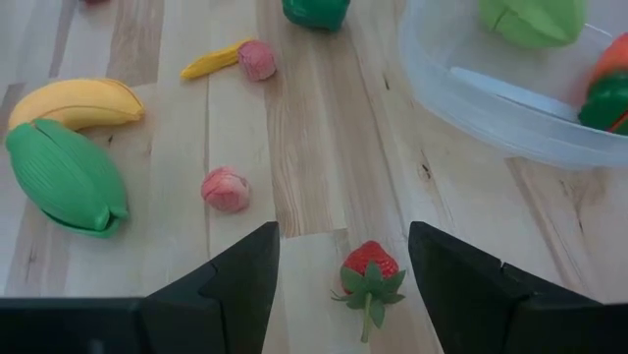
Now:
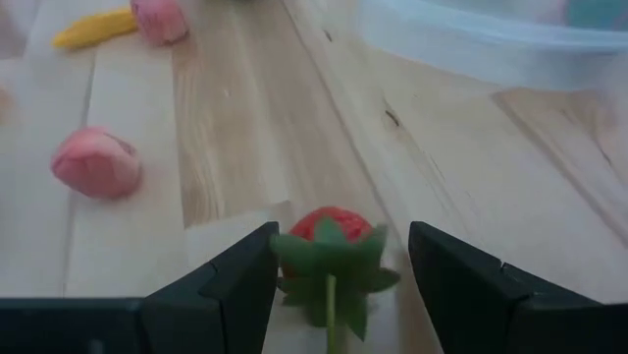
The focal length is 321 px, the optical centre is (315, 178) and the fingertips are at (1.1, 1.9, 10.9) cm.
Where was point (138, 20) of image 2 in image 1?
[243, 63]
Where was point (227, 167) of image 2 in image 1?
[305, 196]
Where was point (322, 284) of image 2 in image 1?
[364, 298]
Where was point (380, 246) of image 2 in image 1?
[399, 282]
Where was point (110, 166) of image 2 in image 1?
[237, 198]
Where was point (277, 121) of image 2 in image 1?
[341, 162]
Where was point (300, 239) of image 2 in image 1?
[355, 272]
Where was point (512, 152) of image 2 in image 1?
[509, 211]
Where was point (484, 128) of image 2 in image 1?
[493, 188]
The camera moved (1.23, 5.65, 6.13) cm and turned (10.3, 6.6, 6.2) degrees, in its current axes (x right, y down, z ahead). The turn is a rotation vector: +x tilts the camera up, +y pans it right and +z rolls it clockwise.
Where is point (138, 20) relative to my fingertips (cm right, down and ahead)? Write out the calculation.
In image 1: (243, 63)
Lens distortion: small
Corrected for the turn = (243, 63) rotated by (-10.3, -6.6, -6.2) degrees = (198, 132)
Shift in y = 132 - 20 = 112 px
Pixels from centre = 132 - 178 = -46 px
Depth = (focal length * move down - pixels from centre * move ahead) / shift = (321 * 5.65 - (-46) * 6.13) / 112 = (1813.65 - (-281.98)) / 112 = 2095.63 / 112 = 18.7 cm
Right of the camera ~ -10.5 cm
Down from the camera ~ -9.4 cm
From the fingertips = (right, down, depth) - fingertips = (-10.5, -9.4, 18.7) - (1.1, 1.9, 10.9) = (-11.6, -11.3, 7.8) cm
Between the fingers? no
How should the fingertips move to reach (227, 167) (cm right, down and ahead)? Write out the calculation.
In image 1: (305, 196)
Lens distortion: small
Corrected for the turn = (305, 196) rotated by (-10.3, -6.6, -6.2) degrees = (272, 259)
Shift in y = 259 - 167 = 92 px
Pixels from centre = 259 - 178 = 81 px
Depth = (focal length * move down - pixels from centre * move ahead) / shift = (321 * 5.65 - 81 * 6.13) / 92 = (1813.65 - 496.53) / 92 = 1317.12 / 92 = 14.3 cm
Right of the camera = (x - centre x) * depth / focal length = (227 - 315) * 14.3 / 321 = -3.9 cm
Down from the camera = (y - centre y) * depth / focal length = (167 - 178) * 14.3 / 321 = -0.5 cm
From the fingertips = (right, down, depth) - fingertips = (-3.9, -0.5, 14.3) - (1.1, 1.9, 10.9) = (-5.0, -2.4, 3.4) cm
Between the fingers? no
